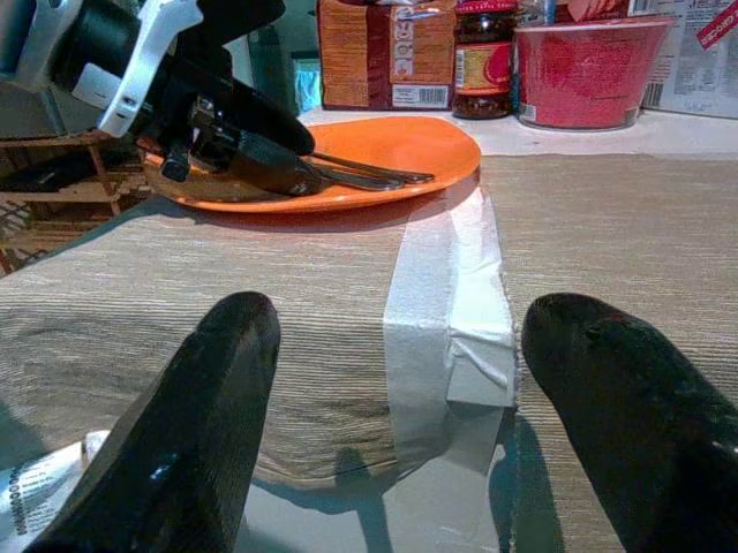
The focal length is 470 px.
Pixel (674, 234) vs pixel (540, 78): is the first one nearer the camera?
Yes.
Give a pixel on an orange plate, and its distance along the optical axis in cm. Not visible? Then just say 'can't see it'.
(444, 144), 34.7 cm
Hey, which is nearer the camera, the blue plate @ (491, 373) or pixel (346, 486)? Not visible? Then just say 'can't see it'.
can't see it
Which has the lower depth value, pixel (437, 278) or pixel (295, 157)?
Pixel (437, 278).
